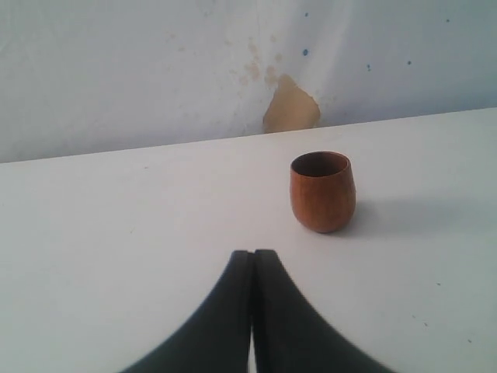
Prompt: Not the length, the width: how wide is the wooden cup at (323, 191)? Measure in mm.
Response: 71

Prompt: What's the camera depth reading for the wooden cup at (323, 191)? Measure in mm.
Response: 407

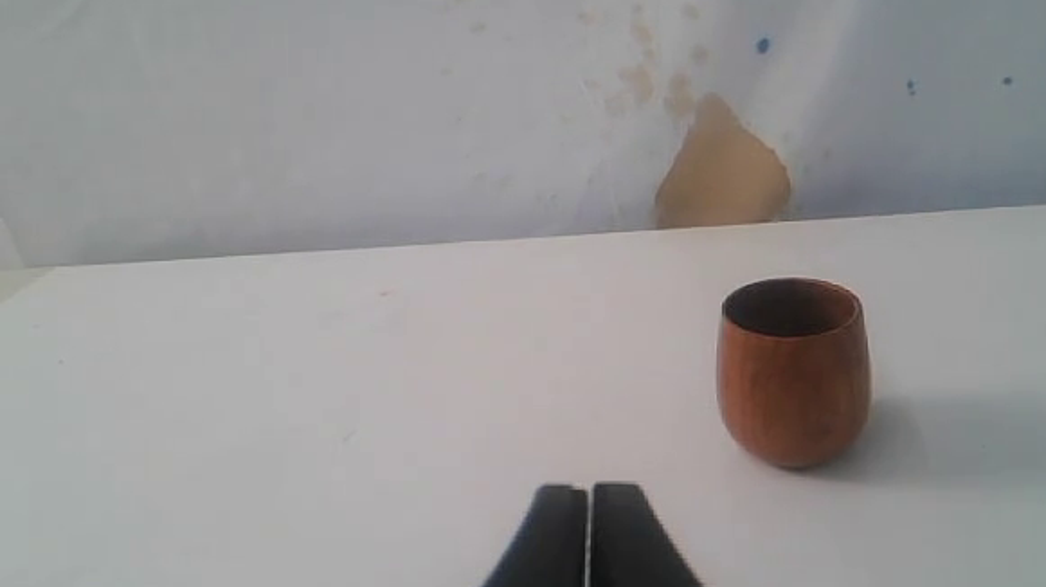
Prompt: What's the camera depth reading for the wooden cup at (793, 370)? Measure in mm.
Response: 400

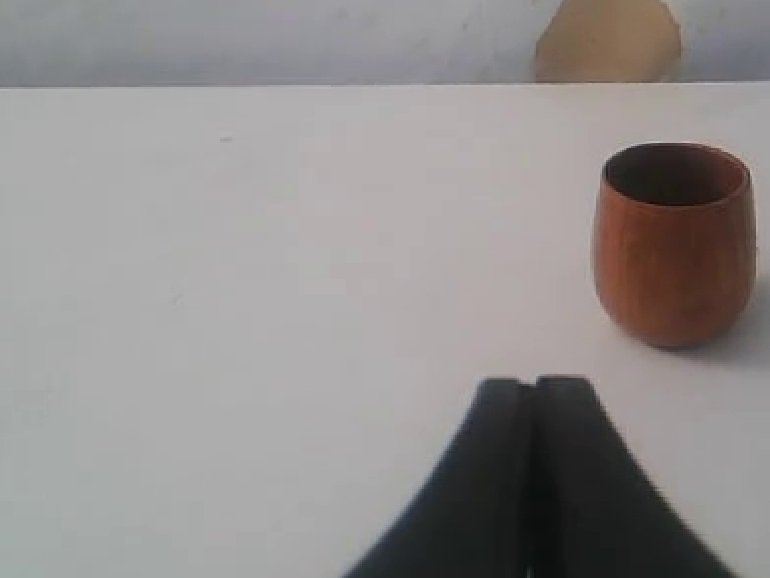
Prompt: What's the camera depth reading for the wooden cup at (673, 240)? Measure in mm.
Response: 410

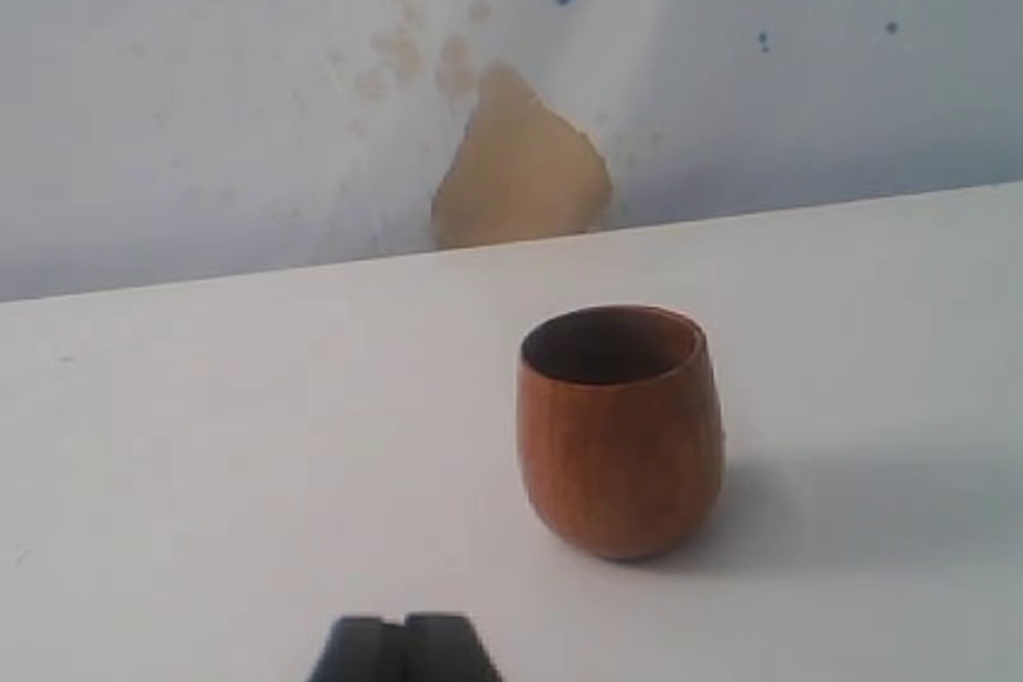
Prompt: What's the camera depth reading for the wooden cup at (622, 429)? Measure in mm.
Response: 401

